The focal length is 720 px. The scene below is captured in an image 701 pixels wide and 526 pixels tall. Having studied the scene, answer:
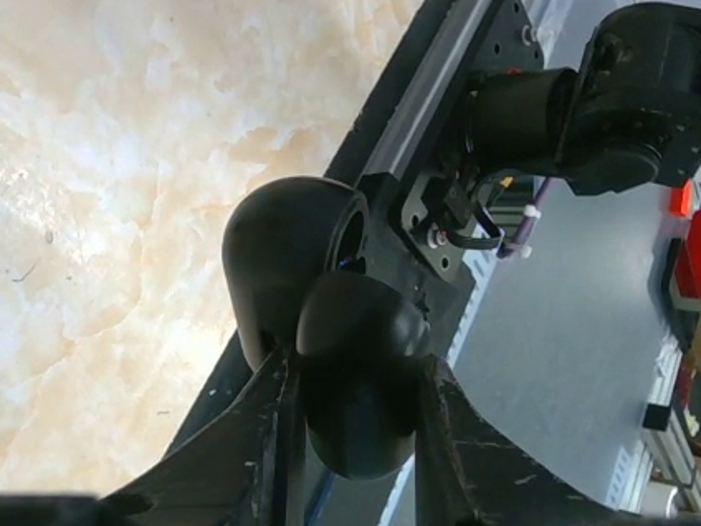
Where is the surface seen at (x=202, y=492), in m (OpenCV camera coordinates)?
(-0.016, 0.025, 0.079)

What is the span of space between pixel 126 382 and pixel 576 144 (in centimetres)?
25.3

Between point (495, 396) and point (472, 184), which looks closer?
point (472, 184)

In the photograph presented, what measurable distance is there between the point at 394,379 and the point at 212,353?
19.8 cm

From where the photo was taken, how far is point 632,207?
69.8 centimetres

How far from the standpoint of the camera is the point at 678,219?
0.813 meters

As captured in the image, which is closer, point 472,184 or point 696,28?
point 696,28

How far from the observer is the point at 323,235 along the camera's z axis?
0.133 metres

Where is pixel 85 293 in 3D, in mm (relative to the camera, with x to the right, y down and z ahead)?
(-97, 11, 261)

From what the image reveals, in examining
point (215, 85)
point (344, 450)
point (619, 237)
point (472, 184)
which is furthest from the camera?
point (619, 237)

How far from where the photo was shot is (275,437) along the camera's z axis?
0.099 m

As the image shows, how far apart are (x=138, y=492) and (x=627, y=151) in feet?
1.069

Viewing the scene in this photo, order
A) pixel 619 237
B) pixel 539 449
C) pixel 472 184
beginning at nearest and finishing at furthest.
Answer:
pixel 472 184 → pixel 539 449 → pixel 619 237

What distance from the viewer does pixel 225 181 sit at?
310 mm

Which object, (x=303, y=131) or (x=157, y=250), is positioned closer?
(x=157, y=250)

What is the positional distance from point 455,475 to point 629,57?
0.321 m

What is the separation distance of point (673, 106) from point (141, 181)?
0.246 m

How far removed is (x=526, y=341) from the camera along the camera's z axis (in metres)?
0.538

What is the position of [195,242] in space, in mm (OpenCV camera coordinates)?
(-64, -8, 299)

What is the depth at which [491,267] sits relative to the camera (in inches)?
19.33

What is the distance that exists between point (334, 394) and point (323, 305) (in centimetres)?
1.6

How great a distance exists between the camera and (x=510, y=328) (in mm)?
514

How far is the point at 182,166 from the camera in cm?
29.2
